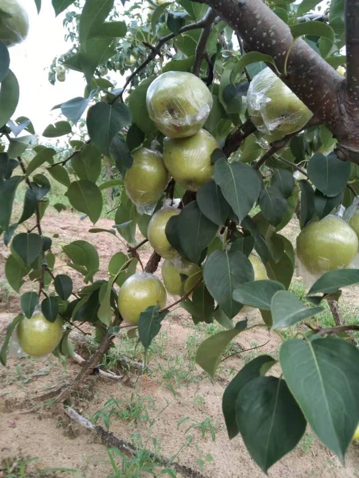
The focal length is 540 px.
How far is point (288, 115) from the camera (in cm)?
71.3
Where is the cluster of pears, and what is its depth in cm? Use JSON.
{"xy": [155, 174], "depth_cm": 77.2}
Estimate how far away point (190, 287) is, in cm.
81.0
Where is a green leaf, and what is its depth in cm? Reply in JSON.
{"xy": [268, 419], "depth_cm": 50.8}
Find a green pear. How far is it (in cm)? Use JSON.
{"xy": [274, 106], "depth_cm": 70.6}
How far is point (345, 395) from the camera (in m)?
0.46
